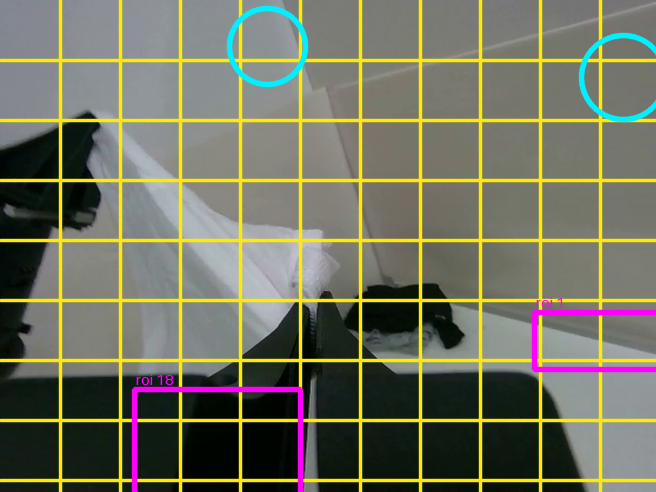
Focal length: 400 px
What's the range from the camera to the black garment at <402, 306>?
94.2 cm

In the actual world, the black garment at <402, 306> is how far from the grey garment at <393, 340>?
9.0 cm

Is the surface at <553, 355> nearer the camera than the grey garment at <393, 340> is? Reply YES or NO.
YES

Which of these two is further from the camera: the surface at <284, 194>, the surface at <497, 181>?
The surface at <284, 194>

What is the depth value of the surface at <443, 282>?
102.5 cm

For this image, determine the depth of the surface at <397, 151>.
89.4 cm

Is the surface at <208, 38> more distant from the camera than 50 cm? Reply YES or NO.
YES

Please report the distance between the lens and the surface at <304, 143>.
94.8 cm

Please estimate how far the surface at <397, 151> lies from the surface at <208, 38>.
44.7 cm

